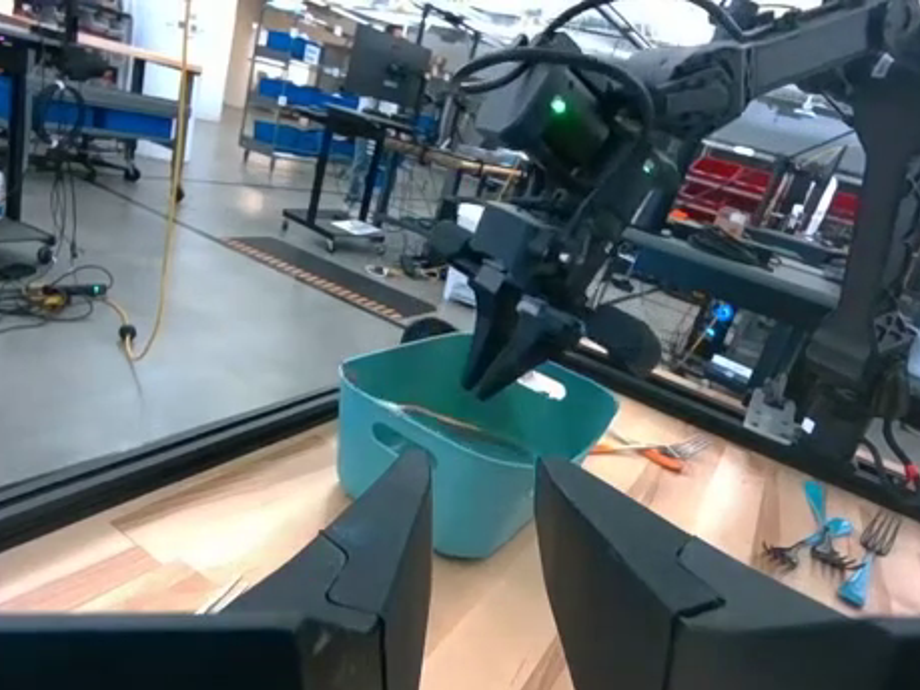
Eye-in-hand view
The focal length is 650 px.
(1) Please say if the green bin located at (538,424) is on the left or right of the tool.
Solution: right
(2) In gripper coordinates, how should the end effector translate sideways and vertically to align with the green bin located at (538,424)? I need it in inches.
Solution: right by 3.2 in and down by 6.8 in
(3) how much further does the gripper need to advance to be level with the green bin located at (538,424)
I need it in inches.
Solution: 15.6 in
